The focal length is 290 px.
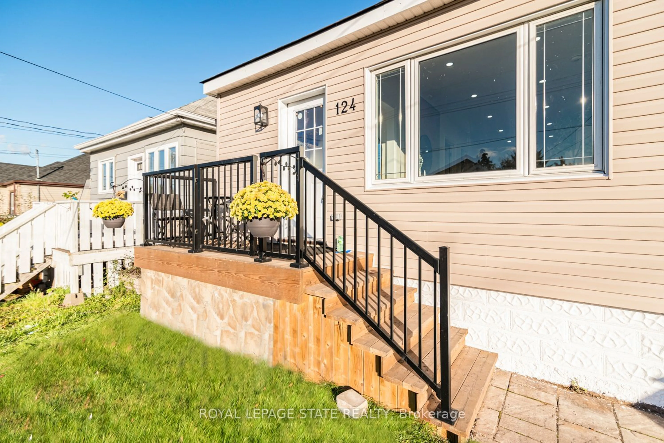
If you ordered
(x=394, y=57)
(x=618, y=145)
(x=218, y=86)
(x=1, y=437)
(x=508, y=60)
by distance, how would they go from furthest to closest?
1. (x=218, y=86)
2. (x=394, y=57)
3. (x=508, y=60)
4. (x=618, y=145)
5. (x=1, y=437)

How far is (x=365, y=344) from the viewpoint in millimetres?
2193

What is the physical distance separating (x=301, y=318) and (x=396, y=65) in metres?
3.10

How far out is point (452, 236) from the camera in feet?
10.2

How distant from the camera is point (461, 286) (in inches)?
122

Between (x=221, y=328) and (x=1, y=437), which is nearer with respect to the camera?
(x=1, y=437)

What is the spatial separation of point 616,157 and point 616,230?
0.61 m

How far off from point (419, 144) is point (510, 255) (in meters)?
1.52

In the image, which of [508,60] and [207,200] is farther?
[207,200]

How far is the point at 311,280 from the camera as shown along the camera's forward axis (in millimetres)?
2592

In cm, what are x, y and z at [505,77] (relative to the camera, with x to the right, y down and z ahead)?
(174, -145, 292)

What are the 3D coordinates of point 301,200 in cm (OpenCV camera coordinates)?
(-27, -19, 262)

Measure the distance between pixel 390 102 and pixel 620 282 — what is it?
2867mm

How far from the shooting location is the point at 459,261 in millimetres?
3094

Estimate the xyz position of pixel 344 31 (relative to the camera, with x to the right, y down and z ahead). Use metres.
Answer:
(0.16, -2.43, 3.70)

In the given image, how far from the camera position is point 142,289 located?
405cm

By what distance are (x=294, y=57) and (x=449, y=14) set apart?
2.13 m

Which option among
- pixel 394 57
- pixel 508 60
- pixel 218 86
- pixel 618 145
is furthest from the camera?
pixel 218 86

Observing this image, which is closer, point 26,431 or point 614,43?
point 26,431

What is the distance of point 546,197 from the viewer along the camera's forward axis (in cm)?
266

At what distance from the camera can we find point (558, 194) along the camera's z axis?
2615 mm

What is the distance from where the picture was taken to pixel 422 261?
11.1 feet

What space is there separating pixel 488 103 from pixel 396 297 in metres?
2.22
